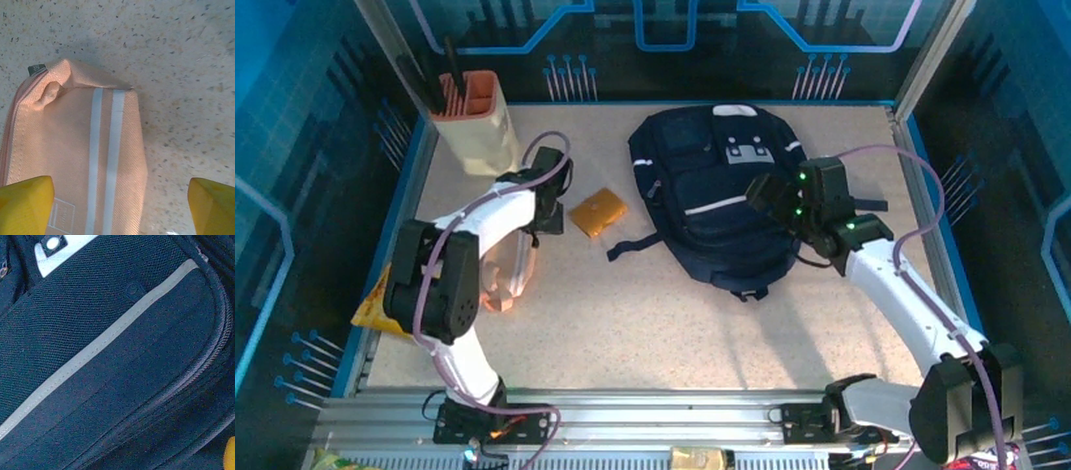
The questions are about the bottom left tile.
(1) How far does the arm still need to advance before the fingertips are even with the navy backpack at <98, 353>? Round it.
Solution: 0.10 metres
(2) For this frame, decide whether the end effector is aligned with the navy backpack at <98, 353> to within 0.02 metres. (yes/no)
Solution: Yes
